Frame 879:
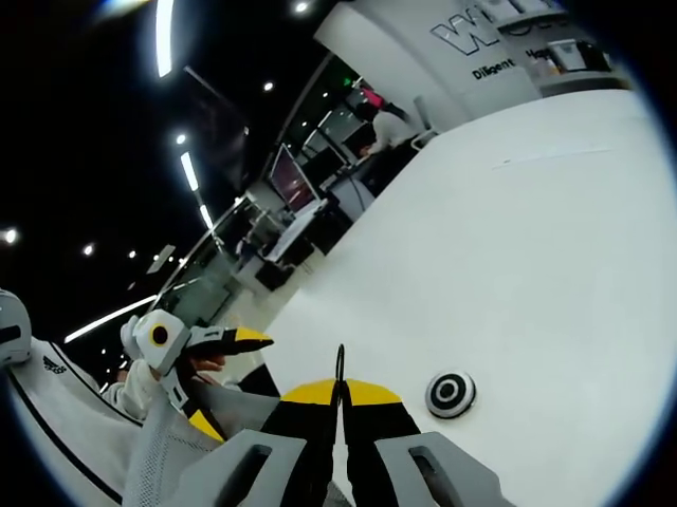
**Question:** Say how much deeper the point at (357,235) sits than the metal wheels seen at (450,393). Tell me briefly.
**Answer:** by 1.6ft

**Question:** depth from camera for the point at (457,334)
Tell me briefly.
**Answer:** It's about 0.6ft away.

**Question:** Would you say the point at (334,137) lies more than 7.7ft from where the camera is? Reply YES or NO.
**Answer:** YES.

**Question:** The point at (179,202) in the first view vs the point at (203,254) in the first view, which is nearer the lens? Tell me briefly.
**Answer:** The point at (179,202) in the first view is nearer the lens.

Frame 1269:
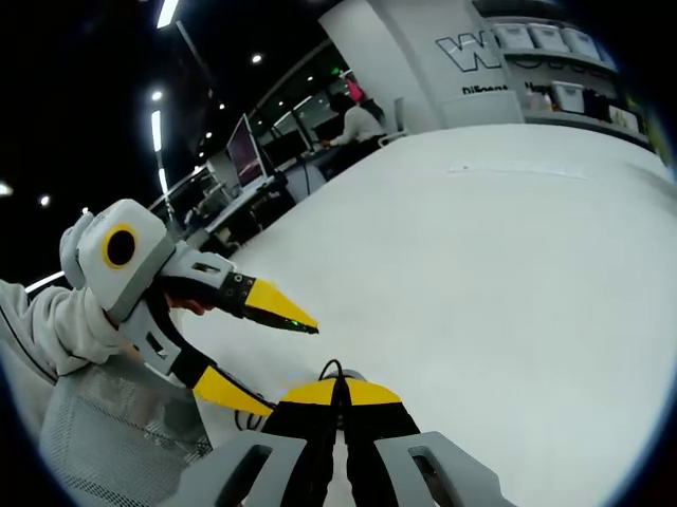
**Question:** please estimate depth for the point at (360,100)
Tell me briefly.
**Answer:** That's 6.1ft.

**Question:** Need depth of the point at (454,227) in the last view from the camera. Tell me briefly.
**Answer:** Looks like 0.8ft.

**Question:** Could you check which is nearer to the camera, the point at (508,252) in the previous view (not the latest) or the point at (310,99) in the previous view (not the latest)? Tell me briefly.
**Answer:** The closer one is the point at (508,252) in the previous view (not the latest).

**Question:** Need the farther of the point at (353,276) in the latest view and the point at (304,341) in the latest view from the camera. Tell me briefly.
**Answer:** The point at (353,276) in the latest view, by depth.

